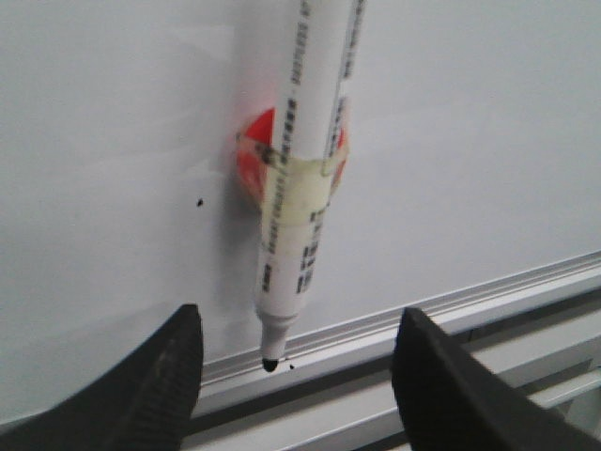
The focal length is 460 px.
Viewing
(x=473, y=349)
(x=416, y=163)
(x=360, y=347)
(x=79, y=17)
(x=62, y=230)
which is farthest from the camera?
(x=473, y=349)

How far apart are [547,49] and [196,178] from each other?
0.11 m

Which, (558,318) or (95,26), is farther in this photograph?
(558,318)

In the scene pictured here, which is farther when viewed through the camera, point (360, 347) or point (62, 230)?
point (360, 347)

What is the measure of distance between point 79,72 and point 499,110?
11.9cm

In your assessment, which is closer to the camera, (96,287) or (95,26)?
(95,26)

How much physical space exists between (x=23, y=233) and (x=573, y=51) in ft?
0.54

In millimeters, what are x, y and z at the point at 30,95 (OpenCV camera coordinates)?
(-57, -23, 98)

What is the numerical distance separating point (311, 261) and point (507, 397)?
5.5 cm

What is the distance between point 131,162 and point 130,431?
0.07m

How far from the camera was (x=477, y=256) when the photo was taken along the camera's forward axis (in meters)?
0.18

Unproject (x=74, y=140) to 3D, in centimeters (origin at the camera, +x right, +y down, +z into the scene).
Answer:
(-5.1, -1.5, 10.6)

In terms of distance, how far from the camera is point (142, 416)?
73mm

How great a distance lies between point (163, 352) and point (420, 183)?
0.316 ft

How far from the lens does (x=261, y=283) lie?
121 mm

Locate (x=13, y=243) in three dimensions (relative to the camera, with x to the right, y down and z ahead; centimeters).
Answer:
(-6.9, 0.9, 11.2)

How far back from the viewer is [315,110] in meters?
0.10

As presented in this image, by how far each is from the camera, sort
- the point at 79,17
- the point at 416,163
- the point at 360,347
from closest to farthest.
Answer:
the point at 79,17
the point at 416,163
the point at 360,347

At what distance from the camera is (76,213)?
0.374 feet

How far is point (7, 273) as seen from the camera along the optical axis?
0.12 m

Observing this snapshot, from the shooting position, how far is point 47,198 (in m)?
0.11

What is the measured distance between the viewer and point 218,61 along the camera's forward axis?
0.11 m

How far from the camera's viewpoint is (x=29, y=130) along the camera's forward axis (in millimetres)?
101
